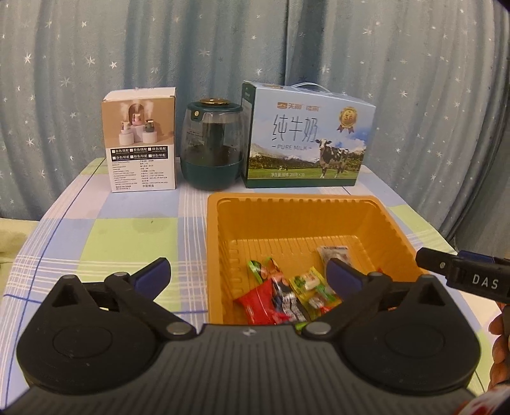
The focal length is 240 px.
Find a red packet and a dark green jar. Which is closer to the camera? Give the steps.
Red packet: at (258, 303), depth ≈ 22.7 cm
Dark green jar: at (212, 147), depth ≈ 39.8 cm
Depths: 22.7 < 39.8
Closer to the camera: red packet
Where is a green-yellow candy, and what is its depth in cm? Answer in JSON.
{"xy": [311, 284], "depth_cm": 27.7}
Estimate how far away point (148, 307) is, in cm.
6.8
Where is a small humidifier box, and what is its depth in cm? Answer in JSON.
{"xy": [142, 144], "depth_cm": 38.6}
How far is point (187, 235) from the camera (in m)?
0.350
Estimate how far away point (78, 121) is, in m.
0.521
